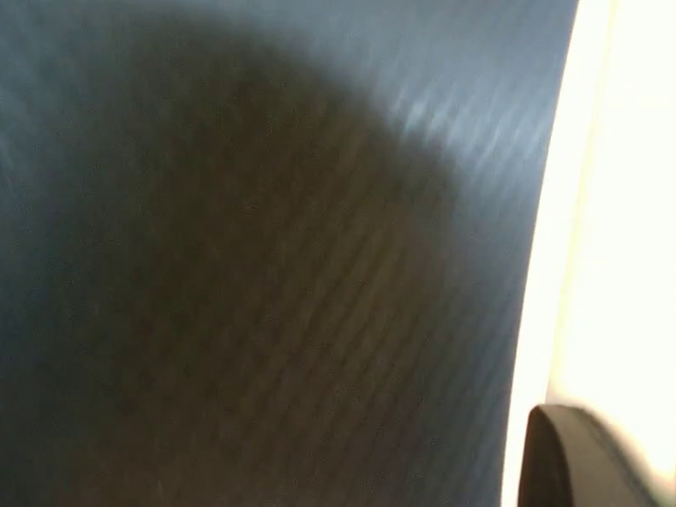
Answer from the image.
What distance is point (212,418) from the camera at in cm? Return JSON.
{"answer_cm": 24.8}

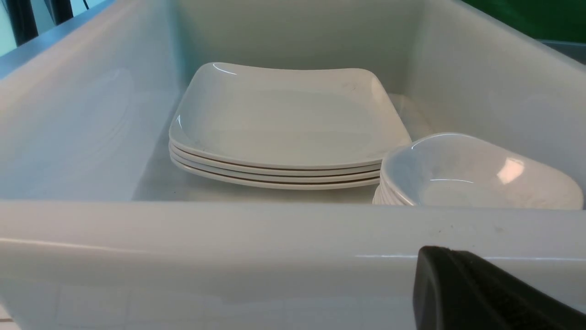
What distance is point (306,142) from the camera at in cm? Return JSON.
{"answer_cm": 42.3}

